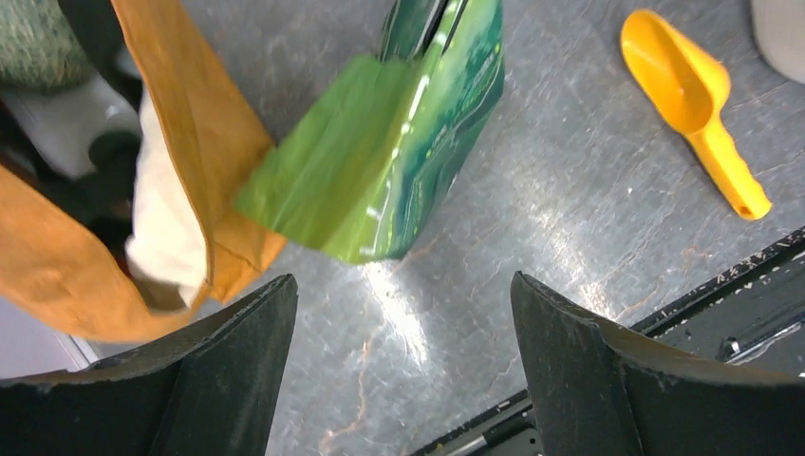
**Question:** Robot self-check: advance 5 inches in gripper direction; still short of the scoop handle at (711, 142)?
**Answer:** yes

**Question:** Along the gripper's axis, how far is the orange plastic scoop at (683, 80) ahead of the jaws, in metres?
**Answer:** 0.248 metres

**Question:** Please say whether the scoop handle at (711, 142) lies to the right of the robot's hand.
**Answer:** yes

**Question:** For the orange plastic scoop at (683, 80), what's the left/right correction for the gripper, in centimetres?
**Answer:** 24.5 centimetres right

